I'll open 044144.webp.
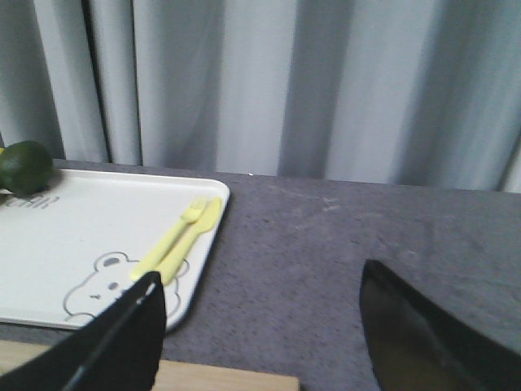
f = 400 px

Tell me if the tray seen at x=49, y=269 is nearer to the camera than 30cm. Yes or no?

no

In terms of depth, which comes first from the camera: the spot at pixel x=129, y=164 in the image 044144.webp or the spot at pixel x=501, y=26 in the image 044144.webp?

the spot at pixel x=501, y=26 in the image 044144.webp

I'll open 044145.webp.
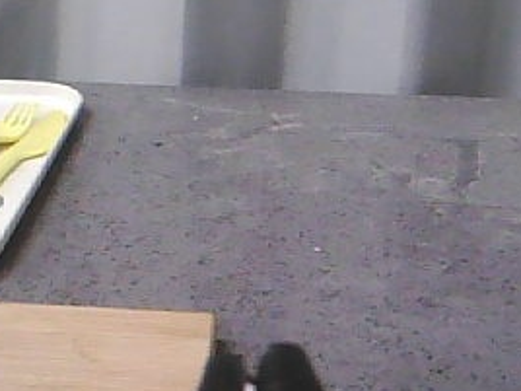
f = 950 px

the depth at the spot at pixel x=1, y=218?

51.5cm

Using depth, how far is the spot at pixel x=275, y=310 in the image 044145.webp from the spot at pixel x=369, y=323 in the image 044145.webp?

4.5cm

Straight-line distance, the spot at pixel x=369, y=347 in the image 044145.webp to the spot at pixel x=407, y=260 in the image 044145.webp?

8.4cm

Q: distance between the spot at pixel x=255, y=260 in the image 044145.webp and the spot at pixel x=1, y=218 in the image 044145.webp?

14.0cm

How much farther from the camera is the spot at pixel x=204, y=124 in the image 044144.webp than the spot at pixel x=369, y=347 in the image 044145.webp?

22.5cm

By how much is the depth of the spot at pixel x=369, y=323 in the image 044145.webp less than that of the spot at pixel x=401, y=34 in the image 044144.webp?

6.9cm

